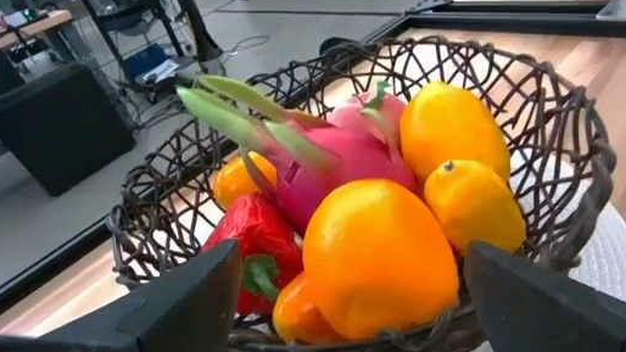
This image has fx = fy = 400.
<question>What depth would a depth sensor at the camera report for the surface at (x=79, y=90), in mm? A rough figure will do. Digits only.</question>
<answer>2563</answer>
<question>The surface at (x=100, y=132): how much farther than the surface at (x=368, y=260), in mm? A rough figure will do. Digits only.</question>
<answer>2552</answer>
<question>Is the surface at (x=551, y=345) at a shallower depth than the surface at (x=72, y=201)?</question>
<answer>Yes</answer>
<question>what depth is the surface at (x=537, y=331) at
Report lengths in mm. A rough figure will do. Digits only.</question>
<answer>75</answer>
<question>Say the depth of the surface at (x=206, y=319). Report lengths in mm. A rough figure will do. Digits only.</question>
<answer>81</answer>
